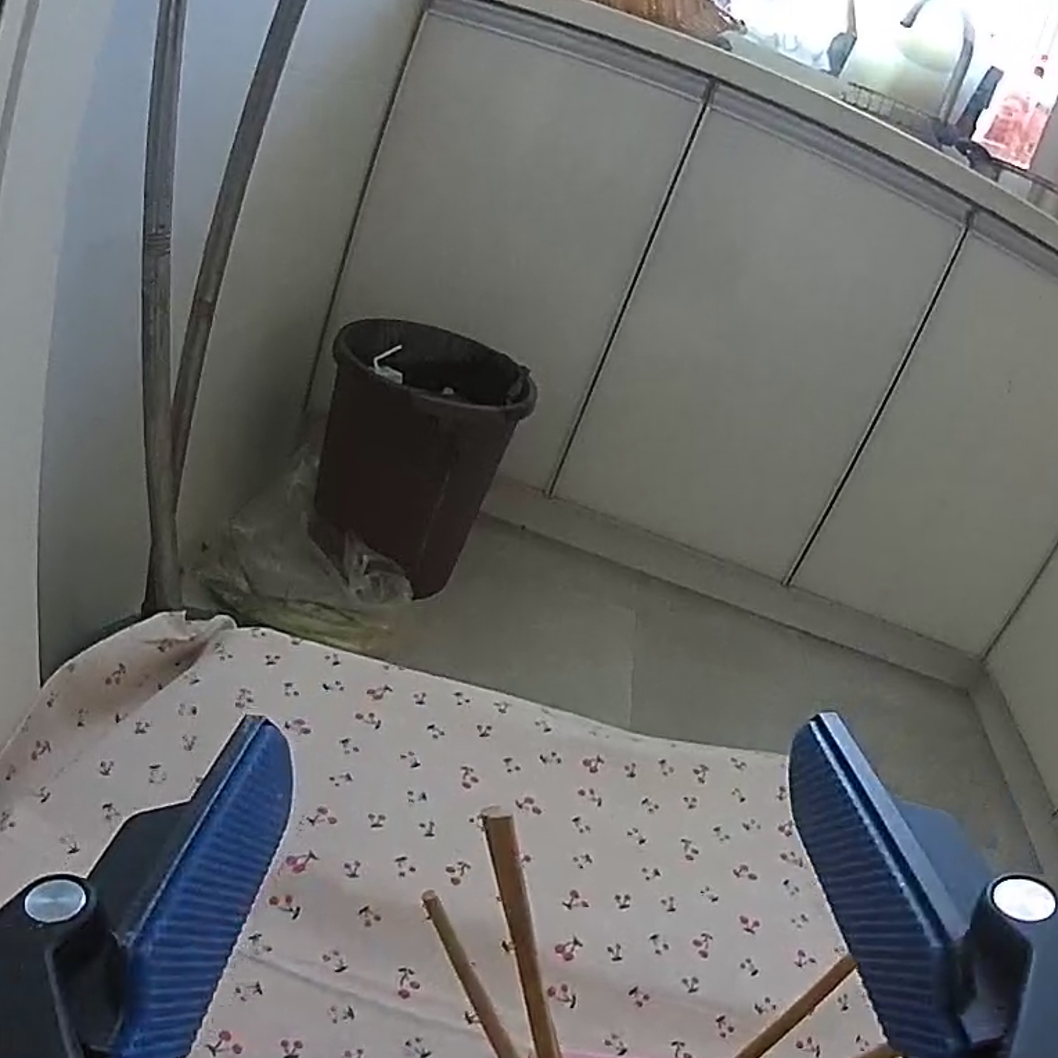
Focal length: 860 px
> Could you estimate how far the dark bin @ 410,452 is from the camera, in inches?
38.4 in.
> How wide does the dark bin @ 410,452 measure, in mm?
214 mm.
